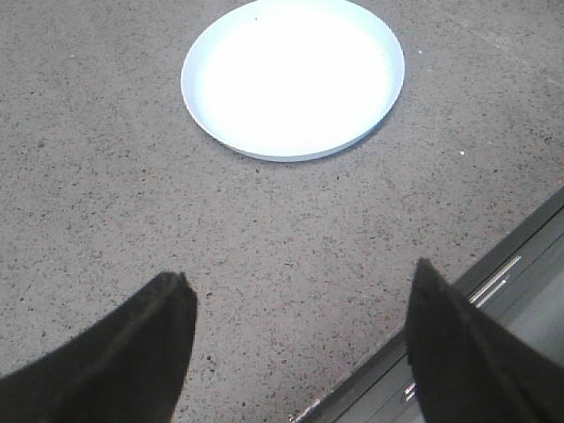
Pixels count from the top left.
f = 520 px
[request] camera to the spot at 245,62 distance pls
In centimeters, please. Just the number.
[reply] 45.2
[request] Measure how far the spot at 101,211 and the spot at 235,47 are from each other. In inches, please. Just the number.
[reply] 7.3
